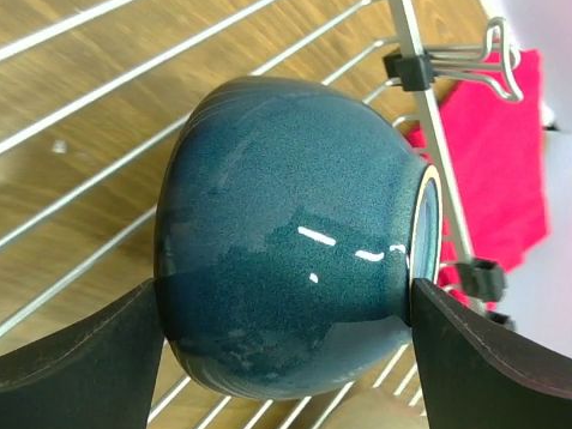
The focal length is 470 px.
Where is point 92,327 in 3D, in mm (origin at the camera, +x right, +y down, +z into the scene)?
(-43, 25, 106)

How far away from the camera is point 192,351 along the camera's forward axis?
134 millimetres

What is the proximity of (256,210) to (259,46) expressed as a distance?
0.545ft

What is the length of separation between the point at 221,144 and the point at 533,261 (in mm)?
539

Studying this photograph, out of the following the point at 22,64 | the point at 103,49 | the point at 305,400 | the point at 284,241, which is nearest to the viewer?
the point at 284,241

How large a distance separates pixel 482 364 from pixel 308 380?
69 mm

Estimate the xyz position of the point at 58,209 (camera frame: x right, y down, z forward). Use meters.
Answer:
(-0.090, -0.002, 0.190)

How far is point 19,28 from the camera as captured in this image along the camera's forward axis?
18.8cm

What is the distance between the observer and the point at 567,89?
0.533 meters

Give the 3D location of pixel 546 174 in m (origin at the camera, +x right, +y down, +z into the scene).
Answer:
(0.341, -0.053, 0.600)

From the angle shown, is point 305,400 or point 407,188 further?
point 305,400

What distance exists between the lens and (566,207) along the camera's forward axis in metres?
0.563

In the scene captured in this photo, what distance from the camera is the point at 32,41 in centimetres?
18.1

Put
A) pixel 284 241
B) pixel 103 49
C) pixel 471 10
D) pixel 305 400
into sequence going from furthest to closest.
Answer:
pixel 471 10
pixel 305 400
pixel 103 49
pixel 284 241

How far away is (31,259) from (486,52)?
226 millimetres

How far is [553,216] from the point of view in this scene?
570 millimetres

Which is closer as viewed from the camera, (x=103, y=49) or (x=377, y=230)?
(x=377, y=230)

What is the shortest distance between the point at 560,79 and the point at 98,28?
20.06 inches

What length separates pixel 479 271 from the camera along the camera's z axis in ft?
1.023

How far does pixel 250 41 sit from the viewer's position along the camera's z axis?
26.0 centimetres

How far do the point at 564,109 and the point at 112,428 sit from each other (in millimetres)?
628

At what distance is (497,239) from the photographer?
464 mm

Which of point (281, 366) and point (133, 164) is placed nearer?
point (281, 366)
